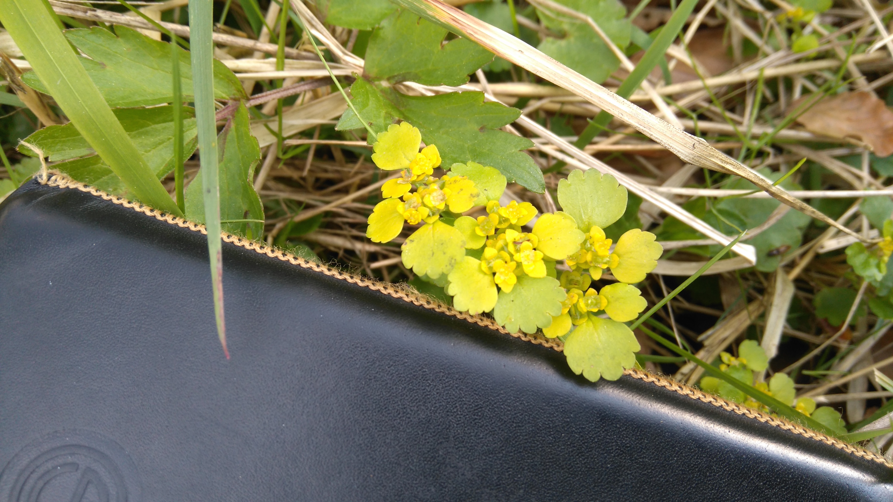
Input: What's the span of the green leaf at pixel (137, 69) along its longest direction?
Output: Approximately 3.8 centimetres
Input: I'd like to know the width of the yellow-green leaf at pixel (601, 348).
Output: Approximately 1.2 centimetres
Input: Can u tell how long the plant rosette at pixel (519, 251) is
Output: Approximately 4.7 centimetres
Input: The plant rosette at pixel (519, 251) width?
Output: Approximately 2.6 centimetres
